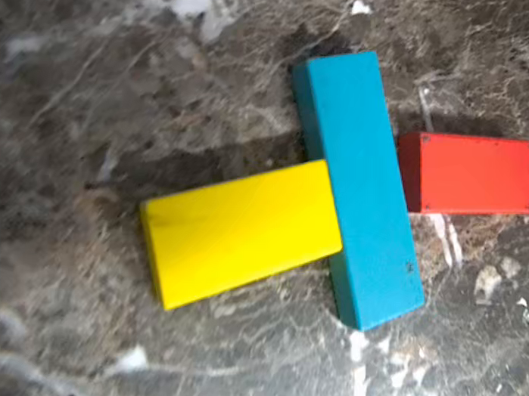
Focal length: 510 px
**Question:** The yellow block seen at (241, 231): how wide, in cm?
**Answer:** Around 3.0 centimetres

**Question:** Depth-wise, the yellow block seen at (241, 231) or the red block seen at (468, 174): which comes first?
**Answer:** The yellow block

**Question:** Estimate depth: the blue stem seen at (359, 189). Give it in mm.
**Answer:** Around 179 millimetres

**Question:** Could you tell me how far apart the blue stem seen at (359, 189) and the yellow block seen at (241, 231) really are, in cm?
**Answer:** Around 4.4 centimetres

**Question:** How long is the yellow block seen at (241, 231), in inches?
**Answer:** Around 2.4 inches

